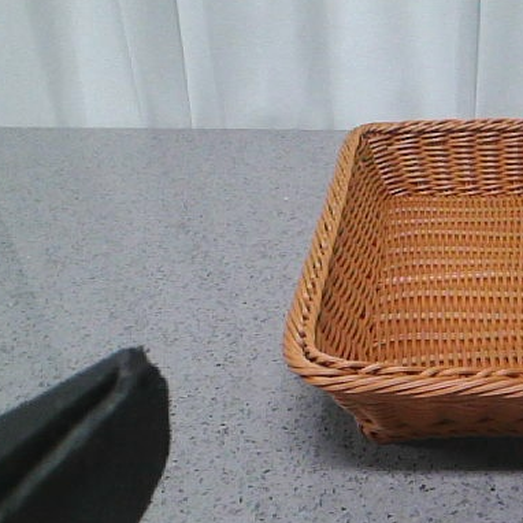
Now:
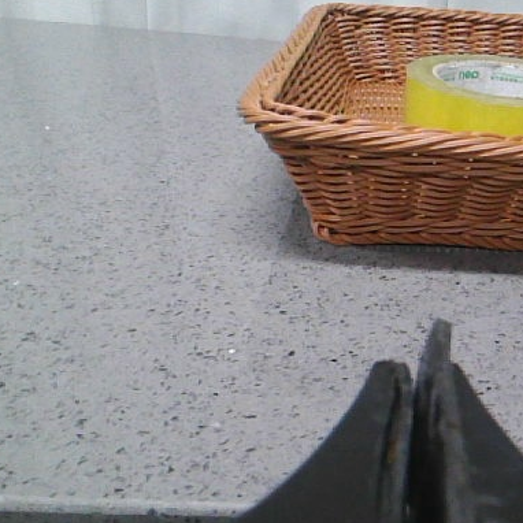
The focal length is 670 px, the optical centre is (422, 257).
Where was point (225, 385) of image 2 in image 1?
out of view
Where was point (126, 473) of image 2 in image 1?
out of view
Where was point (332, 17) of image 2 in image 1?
[365, 140]
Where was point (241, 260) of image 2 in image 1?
[294, 474]
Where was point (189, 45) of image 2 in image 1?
[232, 148]
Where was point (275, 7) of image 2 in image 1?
[310, 98]
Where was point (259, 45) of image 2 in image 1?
[297, 139]
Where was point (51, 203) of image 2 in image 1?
hidden
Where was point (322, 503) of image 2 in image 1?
on the gripper
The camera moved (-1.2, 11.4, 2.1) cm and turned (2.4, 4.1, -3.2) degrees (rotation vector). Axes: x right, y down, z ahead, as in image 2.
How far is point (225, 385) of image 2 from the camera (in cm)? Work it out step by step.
In image 1: out of view, so can't triangulate
Estimated depth ≈ 22.5 cm
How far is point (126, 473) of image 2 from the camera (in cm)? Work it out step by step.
In image 1: out of view, so can't triangulate
Estimated depth ≈ 19.0 cm
